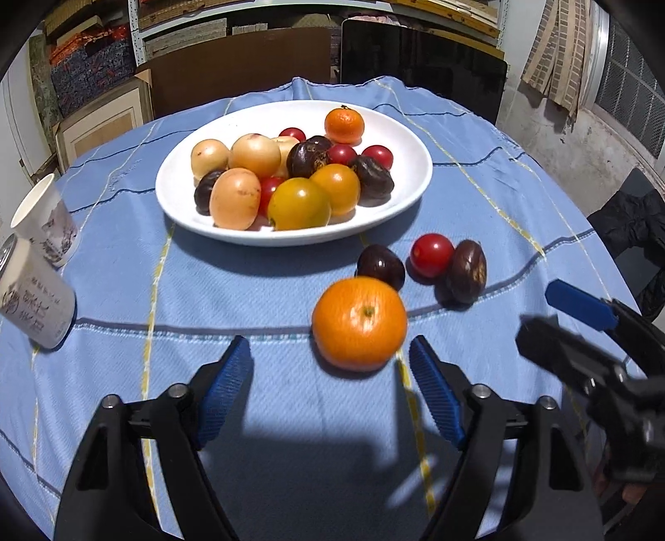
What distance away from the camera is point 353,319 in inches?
4.29

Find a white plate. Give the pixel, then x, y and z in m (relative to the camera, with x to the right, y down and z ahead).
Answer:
(398, 137), at (0.077, -0.149, 0.243)

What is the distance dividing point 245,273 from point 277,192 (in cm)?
5.9

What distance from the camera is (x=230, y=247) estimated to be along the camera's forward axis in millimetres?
178

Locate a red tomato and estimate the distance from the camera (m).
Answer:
(431, 254), 0.153 m

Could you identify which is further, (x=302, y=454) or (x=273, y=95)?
(x=273, y=95)

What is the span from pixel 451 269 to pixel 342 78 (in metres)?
1.147

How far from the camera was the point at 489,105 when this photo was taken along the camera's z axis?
1.017m

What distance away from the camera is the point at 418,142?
220 mm

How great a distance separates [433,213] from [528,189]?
0.170 meters

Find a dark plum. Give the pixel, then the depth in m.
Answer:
[380,264], 0.142 m

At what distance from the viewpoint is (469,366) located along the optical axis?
0.441 feet

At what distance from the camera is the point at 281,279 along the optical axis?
0.540 ft

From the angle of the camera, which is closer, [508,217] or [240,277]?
[240,277]

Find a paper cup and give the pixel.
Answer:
(46, 221)

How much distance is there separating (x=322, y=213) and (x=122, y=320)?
0.162 m

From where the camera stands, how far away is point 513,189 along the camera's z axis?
8.42 inches

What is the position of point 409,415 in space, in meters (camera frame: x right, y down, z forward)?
(0.044, 0.077, 0.119)

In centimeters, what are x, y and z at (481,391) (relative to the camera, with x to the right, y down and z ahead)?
(5.2, 4.0, 6.9)

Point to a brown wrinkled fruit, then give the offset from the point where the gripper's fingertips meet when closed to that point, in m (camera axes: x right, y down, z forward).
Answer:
(465, 270), offset (0.082, -0.037, 0.008)

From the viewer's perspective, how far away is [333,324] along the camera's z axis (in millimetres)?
110

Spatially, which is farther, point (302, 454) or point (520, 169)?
point (520, 169)
